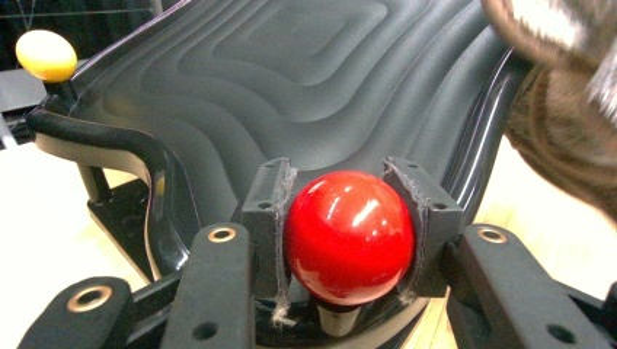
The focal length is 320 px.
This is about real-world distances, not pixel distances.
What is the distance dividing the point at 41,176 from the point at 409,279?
0.39m

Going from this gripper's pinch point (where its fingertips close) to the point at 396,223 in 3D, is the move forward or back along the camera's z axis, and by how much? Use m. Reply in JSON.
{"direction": "back", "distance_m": 0.035}

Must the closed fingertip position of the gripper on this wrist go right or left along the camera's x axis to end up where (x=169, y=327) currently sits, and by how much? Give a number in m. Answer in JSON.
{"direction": "left", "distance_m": 0.031}

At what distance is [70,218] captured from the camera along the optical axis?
0.28m

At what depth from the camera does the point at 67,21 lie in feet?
5.08

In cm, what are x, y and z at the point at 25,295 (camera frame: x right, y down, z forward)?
(-19.1, 8.2, 21.2)

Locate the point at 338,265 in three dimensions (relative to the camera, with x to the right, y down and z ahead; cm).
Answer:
(0.7, 2.1, 7.5)

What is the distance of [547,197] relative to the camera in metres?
0.34

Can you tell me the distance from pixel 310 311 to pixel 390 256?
38 millimetres

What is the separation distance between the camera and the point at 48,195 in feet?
0.98

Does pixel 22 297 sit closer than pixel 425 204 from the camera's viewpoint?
No

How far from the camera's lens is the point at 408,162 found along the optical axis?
0.10 m

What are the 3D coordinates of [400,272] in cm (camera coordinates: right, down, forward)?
(2.3, 2.4, 7.9)

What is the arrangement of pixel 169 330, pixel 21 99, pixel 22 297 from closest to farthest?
pixel 169 330 < pixel 22 297 < pixel 21 99

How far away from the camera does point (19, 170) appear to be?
1.080 ft

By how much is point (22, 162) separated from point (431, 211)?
435 millimetres

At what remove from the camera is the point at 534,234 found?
0.29m

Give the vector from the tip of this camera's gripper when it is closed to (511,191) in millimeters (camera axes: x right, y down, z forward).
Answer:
(213, 10, 231)

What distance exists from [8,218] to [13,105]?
4.699 feet

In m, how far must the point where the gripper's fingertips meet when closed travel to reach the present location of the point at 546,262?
0.25

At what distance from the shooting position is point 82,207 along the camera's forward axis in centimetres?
28.8

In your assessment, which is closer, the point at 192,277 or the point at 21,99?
the point at 192,277

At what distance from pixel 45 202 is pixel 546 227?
46.9 cm

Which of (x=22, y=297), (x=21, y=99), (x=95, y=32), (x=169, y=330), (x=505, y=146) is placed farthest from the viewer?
(x=95, y=32)

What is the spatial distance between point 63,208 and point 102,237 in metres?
0.06

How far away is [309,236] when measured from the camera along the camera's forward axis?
7.9 cm

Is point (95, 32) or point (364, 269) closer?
point (364, 269)
